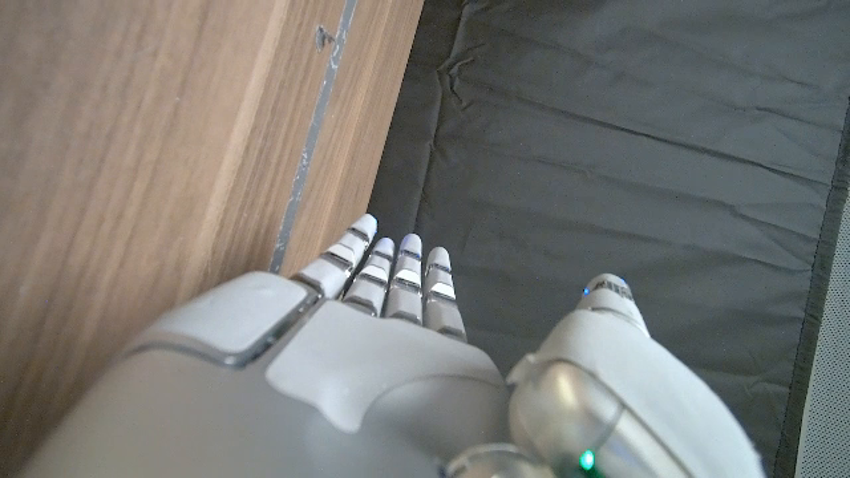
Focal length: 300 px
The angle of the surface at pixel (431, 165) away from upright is 1 deg.
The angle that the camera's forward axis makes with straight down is 90 deg.
